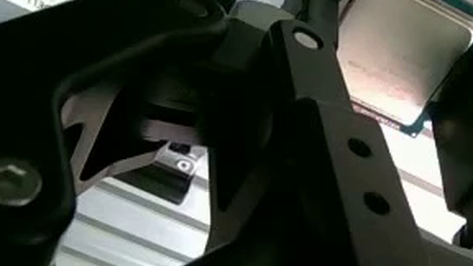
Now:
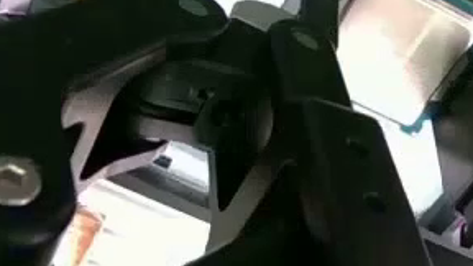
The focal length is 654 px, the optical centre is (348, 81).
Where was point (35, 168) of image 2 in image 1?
on the gripper
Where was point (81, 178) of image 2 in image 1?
on the gripper
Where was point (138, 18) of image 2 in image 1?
on the gripper
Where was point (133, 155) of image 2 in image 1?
on the gripper
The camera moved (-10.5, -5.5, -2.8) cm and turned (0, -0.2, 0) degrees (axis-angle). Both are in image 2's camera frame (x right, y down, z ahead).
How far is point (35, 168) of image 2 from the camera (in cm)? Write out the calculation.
In image 1: it moves with the camera, so can't triangulate
Estimated depth ≈ 7.0 cm
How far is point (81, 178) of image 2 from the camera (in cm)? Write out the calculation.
In image 1: it moves with the camera, so can't triangulate
Estimated depth ≈ 9.6 cm
